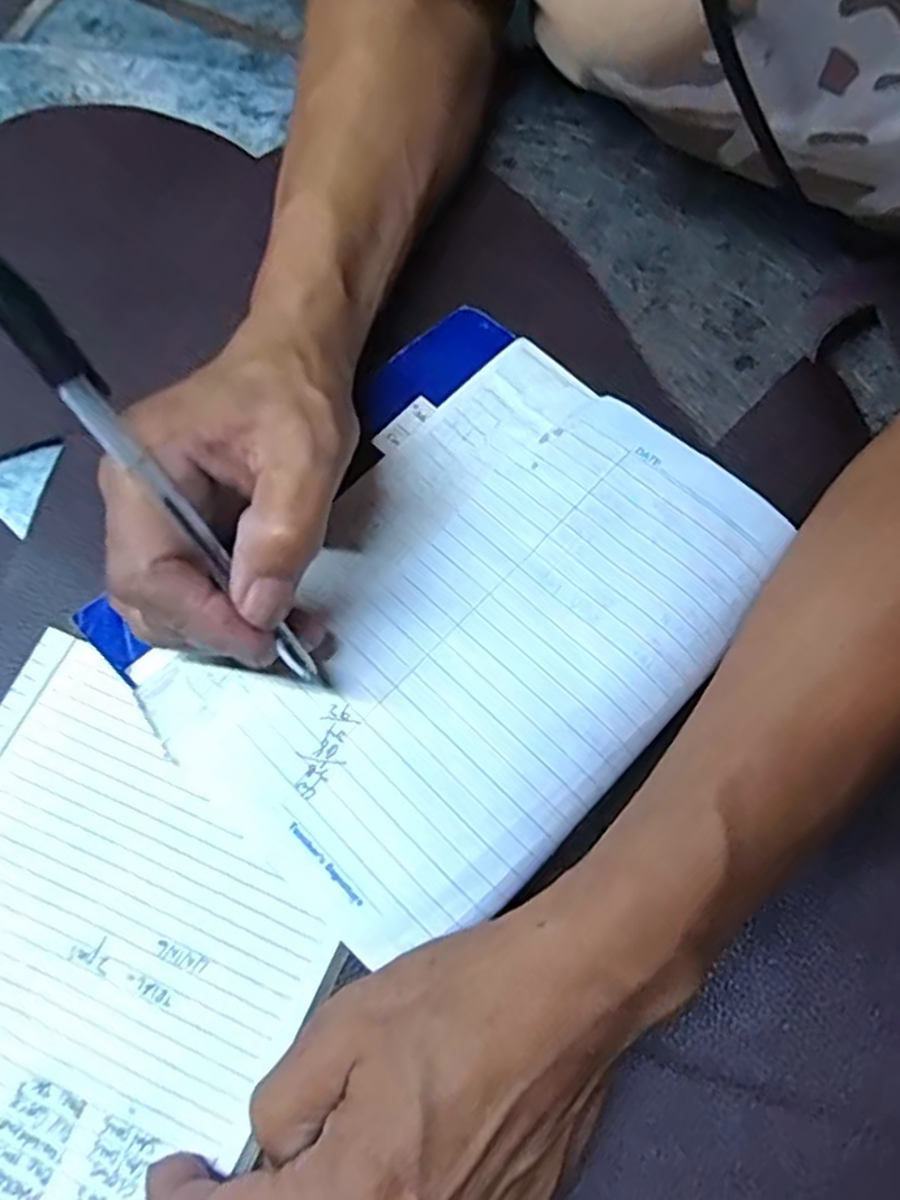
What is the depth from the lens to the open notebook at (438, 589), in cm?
28.4
